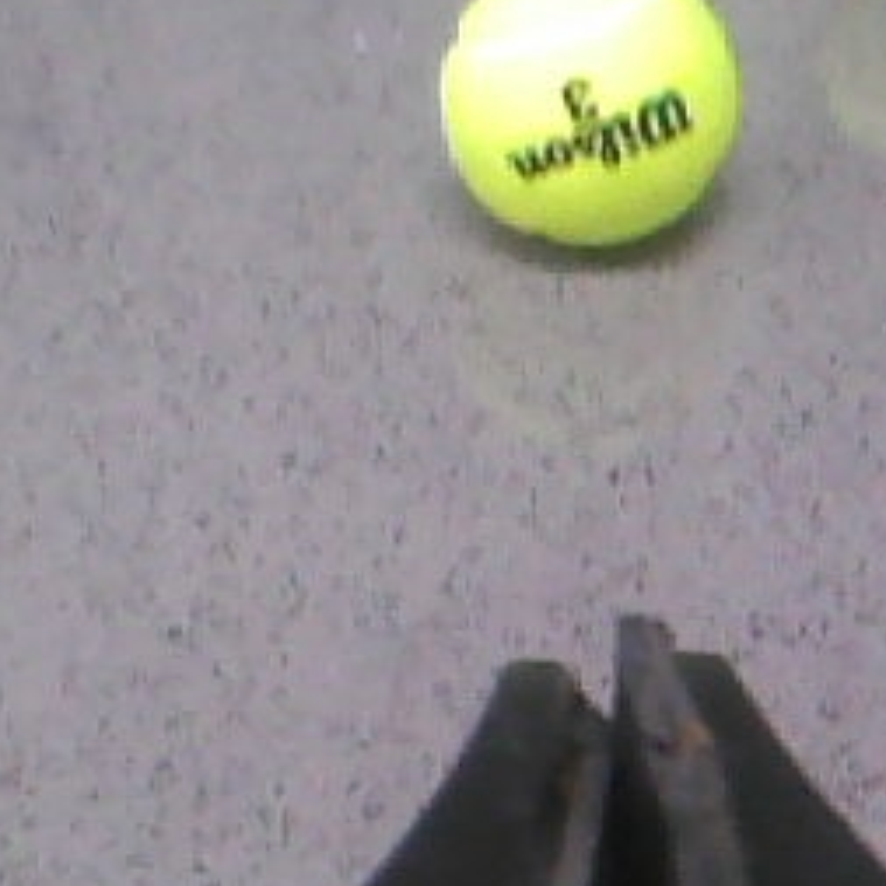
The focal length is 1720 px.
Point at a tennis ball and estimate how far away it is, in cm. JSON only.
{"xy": [590, 82], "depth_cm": 35.4}
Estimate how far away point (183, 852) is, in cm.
26.5
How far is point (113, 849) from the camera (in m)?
0.265
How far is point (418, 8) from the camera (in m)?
0.489
